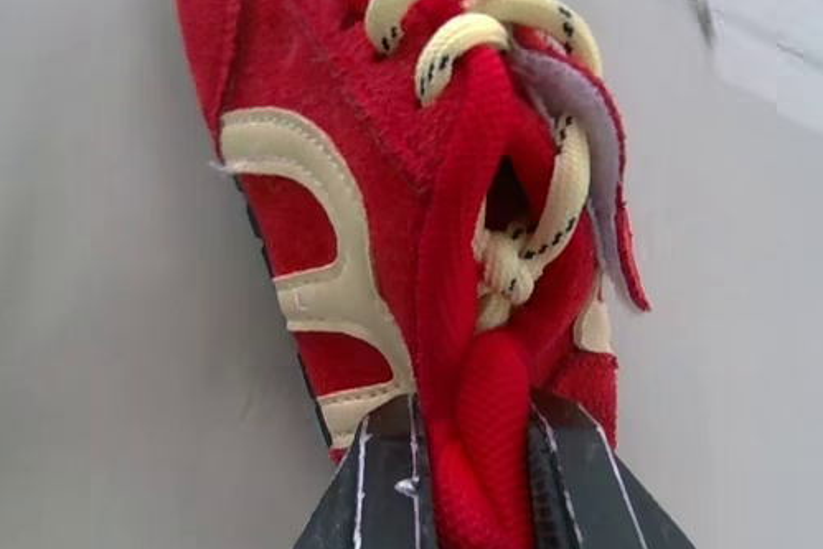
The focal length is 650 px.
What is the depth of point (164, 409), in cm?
11.8
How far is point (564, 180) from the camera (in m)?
0.089
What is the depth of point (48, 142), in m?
0.119
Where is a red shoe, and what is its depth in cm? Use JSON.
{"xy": [383, 84], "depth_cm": 9.1}
